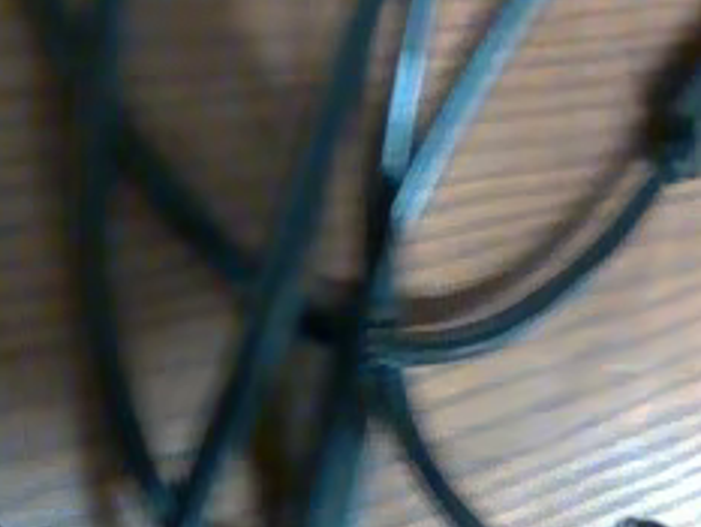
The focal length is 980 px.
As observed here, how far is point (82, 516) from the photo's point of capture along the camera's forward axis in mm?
113

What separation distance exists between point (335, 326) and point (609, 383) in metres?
0.057

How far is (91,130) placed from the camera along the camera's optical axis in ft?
0.363

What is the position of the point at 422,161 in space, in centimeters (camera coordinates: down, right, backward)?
(-1.5, 1.0, -13.9)

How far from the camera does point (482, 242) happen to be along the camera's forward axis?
0.481ft

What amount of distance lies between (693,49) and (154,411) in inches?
4.51

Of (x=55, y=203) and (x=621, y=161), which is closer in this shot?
(x=55, y=203)

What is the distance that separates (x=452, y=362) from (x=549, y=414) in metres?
0.023

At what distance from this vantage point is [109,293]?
11.3 centimetres

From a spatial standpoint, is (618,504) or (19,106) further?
(618,504)

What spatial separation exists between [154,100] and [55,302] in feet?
0.087

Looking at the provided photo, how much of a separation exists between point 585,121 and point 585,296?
0.028 metres

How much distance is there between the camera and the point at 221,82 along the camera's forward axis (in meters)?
0.120

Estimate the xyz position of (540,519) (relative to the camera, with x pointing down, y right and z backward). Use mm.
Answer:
(40, 30, -157)

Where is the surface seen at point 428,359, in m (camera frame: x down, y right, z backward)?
(0.014, 0.011, -0.140)

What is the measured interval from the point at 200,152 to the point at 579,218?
68 millimetres

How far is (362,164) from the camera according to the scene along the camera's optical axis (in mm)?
133

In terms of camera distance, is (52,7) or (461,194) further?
(461,194)

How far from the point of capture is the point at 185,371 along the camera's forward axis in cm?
12.0

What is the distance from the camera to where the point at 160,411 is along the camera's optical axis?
0.389 feet

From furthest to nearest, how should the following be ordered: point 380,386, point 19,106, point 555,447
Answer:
point 555,447, point 380,386, point 19,106

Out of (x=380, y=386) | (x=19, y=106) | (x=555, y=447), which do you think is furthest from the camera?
(x=555, y=447)

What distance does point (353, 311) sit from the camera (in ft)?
0.434
